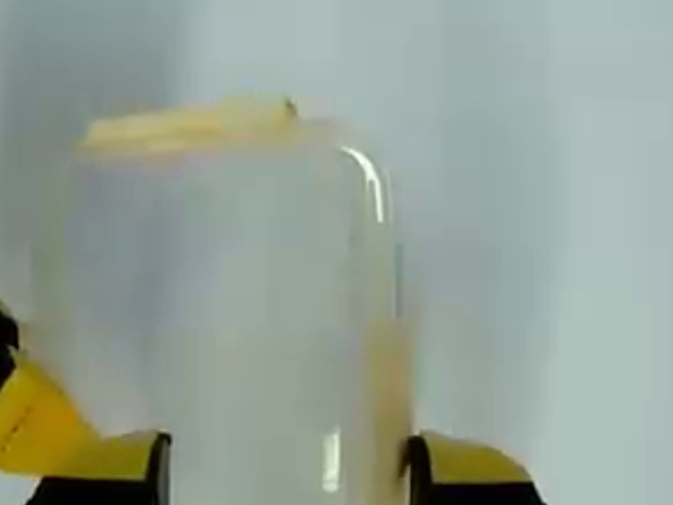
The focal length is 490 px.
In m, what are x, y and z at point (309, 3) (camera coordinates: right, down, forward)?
(-0.010, -0.111, 0.198)

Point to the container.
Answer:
(213, 333)

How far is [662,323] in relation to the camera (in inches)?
6.97

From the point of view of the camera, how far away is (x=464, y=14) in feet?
0.622

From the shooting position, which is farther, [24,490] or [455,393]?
[24,490]

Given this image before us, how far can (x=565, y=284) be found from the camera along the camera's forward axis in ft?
0.602

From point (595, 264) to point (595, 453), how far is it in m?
0.082

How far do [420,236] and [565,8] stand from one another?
12.6 cm

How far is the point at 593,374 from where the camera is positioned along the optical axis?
181 mm

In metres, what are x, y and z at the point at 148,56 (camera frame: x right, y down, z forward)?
(-0.088, -0.094, 0.207)

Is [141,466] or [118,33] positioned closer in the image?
[141,466]

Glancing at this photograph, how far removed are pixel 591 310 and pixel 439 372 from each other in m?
0.069

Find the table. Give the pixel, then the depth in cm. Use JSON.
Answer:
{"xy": [558, 10], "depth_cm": 18.4}

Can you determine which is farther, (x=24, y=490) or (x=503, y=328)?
(x=24, y=490)

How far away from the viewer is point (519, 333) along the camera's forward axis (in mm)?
185

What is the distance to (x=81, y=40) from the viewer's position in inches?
8.36

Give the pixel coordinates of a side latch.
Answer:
[379, 356]

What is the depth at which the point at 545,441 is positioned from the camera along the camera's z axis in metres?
0.183

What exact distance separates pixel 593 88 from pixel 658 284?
0.288ft

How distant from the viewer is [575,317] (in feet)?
0.599
